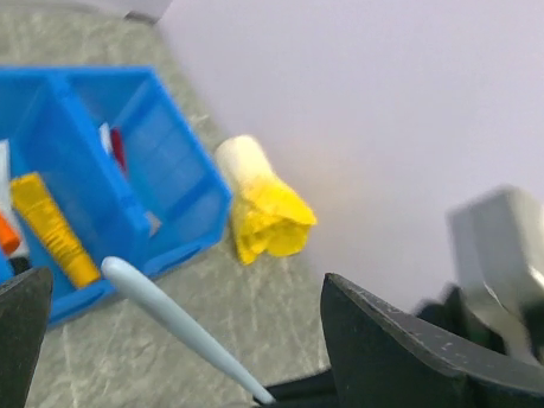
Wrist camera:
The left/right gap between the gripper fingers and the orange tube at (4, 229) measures 18.2 cm left.
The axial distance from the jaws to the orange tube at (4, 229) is 18.7 cm.
